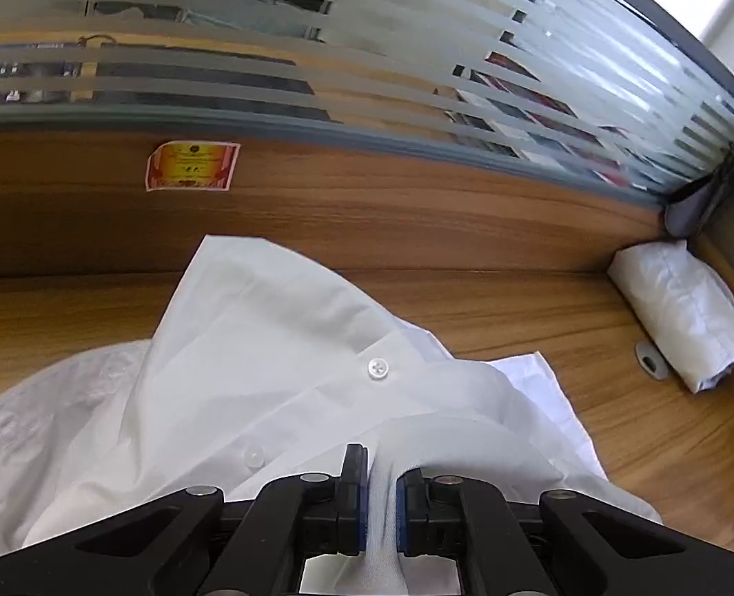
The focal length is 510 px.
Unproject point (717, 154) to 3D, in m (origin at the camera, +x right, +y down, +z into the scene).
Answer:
(0.455, -0.193, 0.542)

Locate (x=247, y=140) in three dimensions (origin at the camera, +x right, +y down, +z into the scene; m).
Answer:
(-0.080, -0.106, 0.330)

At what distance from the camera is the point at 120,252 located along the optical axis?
35.1cm

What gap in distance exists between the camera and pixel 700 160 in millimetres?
542

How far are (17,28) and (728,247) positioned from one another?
2.778ft

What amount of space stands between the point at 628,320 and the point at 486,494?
24.27 inches

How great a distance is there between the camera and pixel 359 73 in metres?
0.330

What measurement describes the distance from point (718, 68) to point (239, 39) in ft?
1.546

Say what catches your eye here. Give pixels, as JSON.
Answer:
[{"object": "white shirt", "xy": [262, 395]}]

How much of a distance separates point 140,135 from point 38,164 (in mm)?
71

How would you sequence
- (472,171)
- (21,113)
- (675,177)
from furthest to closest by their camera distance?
1. (675,177)
2. (472,171)
3. (21,113)

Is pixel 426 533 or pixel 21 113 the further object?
pixel 21 113

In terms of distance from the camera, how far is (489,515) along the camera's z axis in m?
0.078

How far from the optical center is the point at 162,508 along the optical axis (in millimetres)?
78

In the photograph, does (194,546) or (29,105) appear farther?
(29,105)

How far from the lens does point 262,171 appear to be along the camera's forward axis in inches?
13.93

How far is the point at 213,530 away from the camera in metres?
0.078

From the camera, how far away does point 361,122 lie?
1.198 feet
